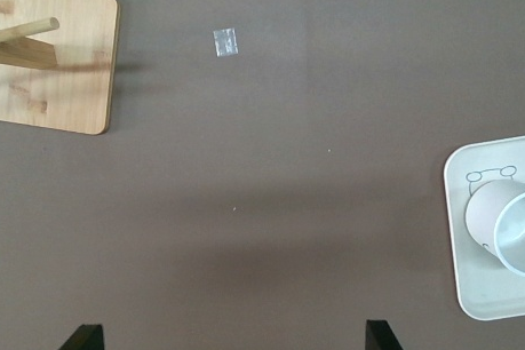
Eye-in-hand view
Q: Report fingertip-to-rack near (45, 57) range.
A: ~439 mm
